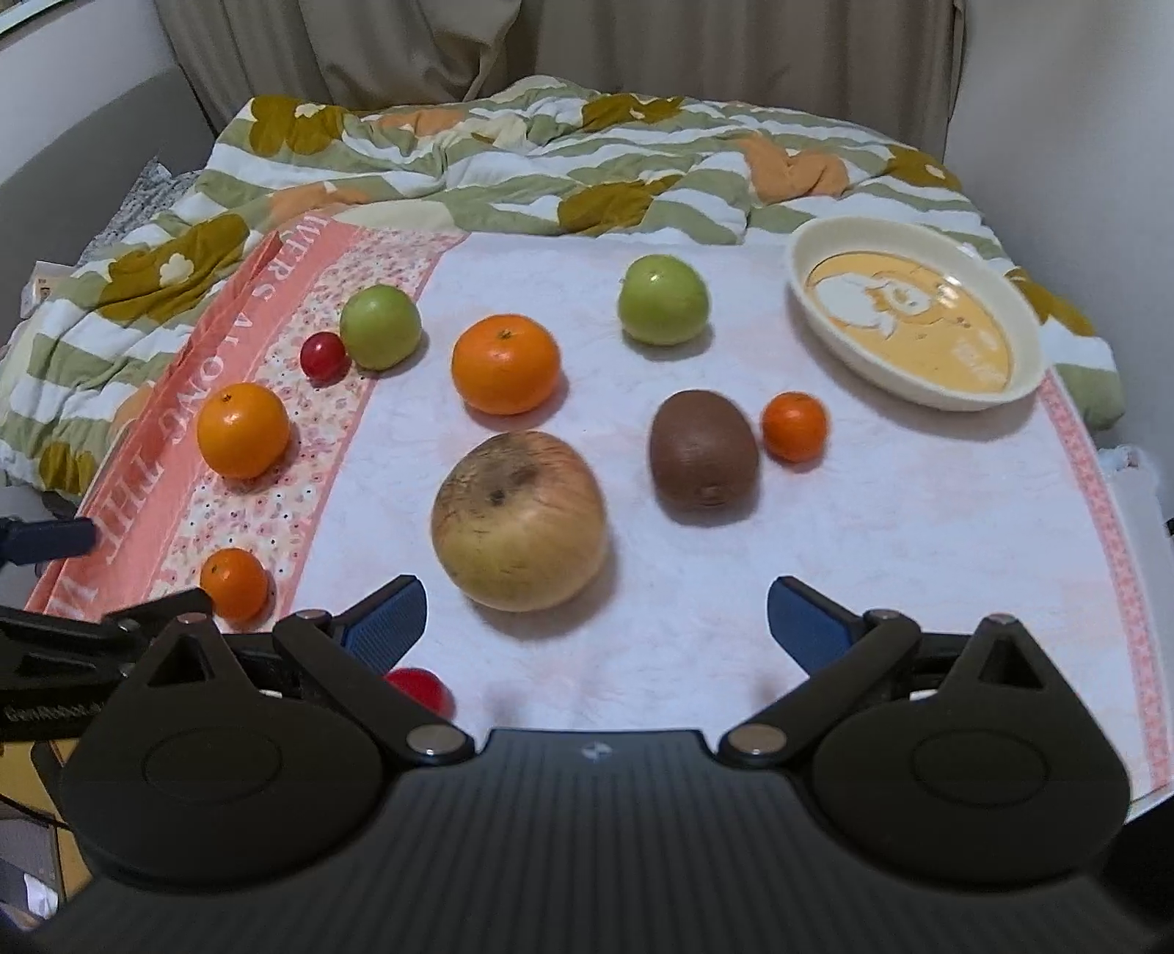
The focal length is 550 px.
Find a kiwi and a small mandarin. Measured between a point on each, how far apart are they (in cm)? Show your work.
Kiwi: pixel (703, 450), depth ≈ 23.8 cm
Small mandarin: pixel (795, 426), depth ≈ 25.7 cm
Difference across the image ≈ 5.2 cm
Depth difference = 25.7 − 23.8 = 1.9 cm
Total distance = √(difference across the image² + depth difference²) = √(5.2² + 1.9²) = 5.5 cm
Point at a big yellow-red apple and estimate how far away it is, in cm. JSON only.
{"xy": [519, 519], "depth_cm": 19.6}
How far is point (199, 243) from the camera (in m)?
0.78
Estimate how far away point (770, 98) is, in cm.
119.7
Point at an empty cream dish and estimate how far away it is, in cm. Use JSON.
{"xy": [918, 323], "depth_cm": 33.2}
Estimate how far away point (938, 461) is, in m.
0.27
